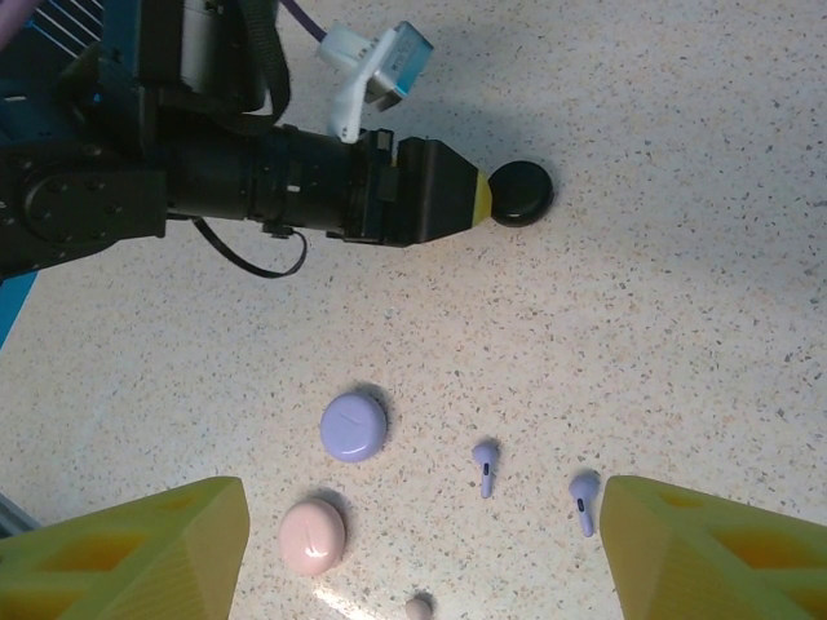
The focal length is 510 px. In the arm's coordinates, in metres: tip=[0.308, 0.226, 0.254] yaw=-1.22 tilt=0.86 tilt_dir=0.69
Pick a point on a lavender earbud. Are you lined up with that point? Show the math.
Lavender earbud: pixel (486, 452)
Spot straight below the gripper: (567, 496)
Gap right in the picture ≈ -0.046 m
Gap up in the picture ≈ 0.026 m
Picture right, in the arm's axes = (cos(yaw), sin(yaw)) = (cos(-1.22), sin(-1.22)) = (0.344, -0.939)
Picture up, in the arm's axes = (-sin(yaw), cos(yaw)) = (0.939, 0.344)
Move = gap right × picture right + gap up × picture up = -0.046 × (0.344, -0.939) + 0.026 × (0.939, 0.344) = (0.009, 0.052) m
New position = tip + move = (0.308, 0.226) + (0.009, 0.052) = (0.317, 0.278) m
Distance to move = √(0.009² + 0.052²) = 0.053 m
Lined up (within 0.02 m)? 0.053 ≥ 0.02, so no
